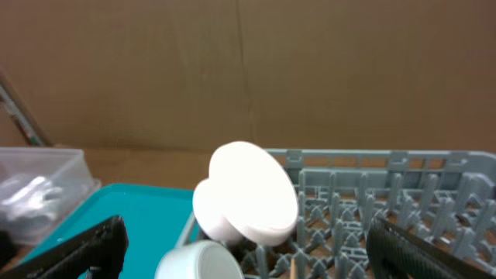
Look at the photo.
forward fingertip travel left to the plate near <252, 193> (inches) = 9
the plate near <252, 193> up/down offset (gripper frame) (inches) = down 6
